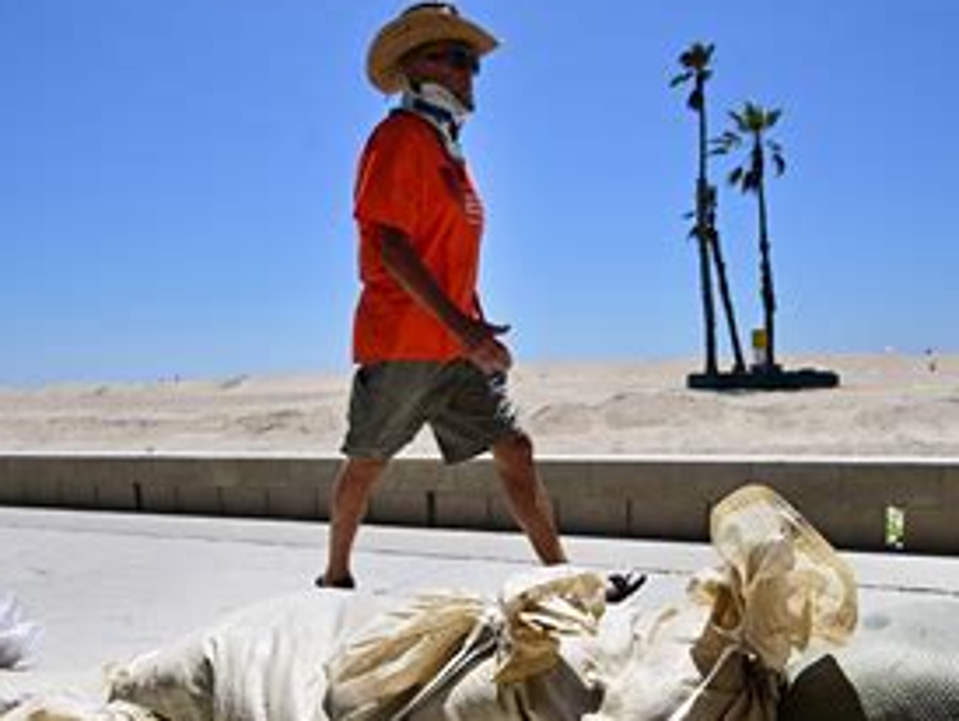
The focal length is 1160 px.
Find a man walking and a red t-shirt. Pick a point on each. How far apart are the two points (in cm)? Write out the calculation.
Man walking: pixel (428, 288), depth ≈ 339.2 cm
Red t-shirt: pixel (432, 229), depth ≈ 352.0 cm
Difference across the image ≈ 20.4 cm
Depth difference = 352.0 - 339.2 = 12.8 cm
Distance = √(difference across the image² + depth difference²) = √(20.4² + 12.8²) = 24.1 cm
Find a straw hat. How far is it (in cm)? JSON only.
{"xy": [418, 36], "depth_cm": 350.4}
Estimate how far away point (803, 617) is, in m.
1.820
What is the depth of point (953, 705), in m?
1.785
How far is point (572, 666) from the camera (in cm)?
189.7
